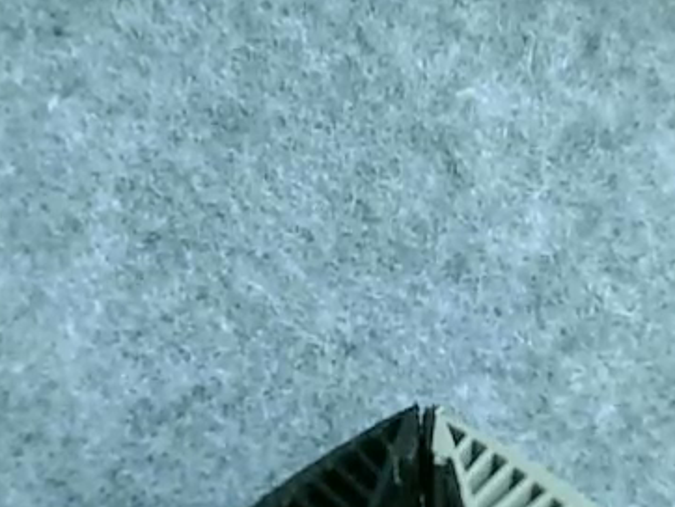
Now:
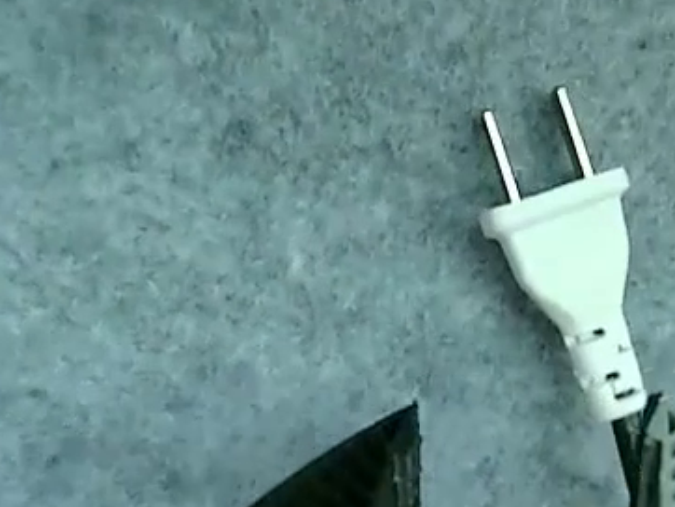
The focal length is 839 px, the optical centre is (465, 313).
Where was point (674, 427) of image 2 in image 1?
on the gripper
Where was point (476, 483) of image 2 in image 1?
out of view
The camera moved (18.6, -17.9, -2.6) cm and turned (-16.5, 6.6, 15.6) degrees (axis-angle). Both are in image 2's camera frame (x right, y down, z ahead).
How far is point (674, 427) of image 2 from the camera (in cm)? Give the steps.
Same point in image 1: it moves with the camera, so can't triangulate
Depth ≈ 12.0 cm
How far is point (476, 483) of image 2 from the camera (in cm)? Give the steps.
Same point in image 1: out of view, so can't triangulate
Depth ≈ 15.1 cm
